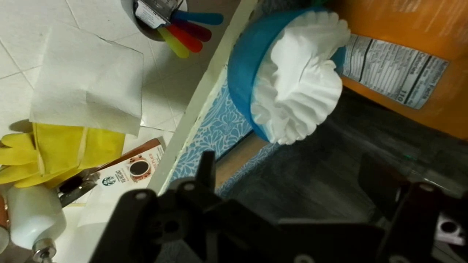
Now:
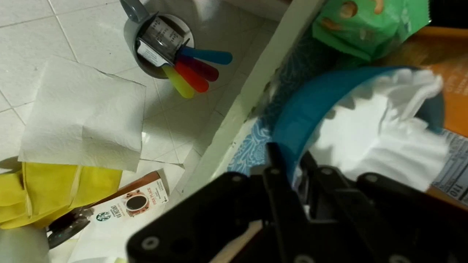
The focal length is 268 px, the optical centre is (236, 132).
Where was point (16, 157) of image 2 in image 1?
[27, 120]
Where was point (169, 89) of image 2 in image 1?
[165, 57]
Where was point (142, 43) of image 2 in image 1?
[139, 3]
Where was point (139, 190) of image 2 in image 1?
[141, 155]
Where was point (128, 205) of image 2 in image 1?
[131, 170]
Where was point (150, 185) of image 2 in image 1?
[151, 151]
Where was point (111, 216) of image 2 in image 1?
[116, 181]
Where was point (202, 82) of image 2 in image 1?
[196, 43]
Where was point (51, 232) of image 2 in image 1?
[62, 193]
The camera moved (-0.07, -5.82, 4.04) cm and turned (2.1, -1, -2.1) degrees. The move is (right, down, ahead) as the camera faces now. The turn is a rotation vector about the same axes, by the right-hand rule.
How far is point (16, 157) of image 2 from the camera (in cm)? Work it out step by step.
In image 1: (27, 120)
Lens distortion: small
Corrected for the turn = (27, 120) rotated by (-2.1, 1, 2.1) degrees = (35, 122)
Shift in y = 122 - 157 = -35 px
Pixels from centre = 122 - 132 = -10 px
Depth = (focal length * move down - pixels from centre * move ahead) / shift = (268 * (-5.82) - (-10) * 4.04) / (-35) = (-1559.76 - (-40.4)) / (-35) = -1519.36 / (-35) = 43.4 cm
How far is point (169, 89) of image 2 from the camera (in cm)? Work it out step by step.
In image 1: (165, 57)
Lens distortion: small
Corrected for the turn = (165, 57) rotated by (-2.1, 1, 2.1) degrees = (173, 65)
Shift in y = 65 - 89 = -24 px
Pixels from centre = 65 - 132 = -67 px
Depth = (focal length * move down - pixels from centre * move ahead) / shift = (268 * (-5.82) - (-67) * 4.04) / (-24) = (-1559.76 - (-270.68)) / (-24) = -1289.08 / (-24) = 53.7 cm
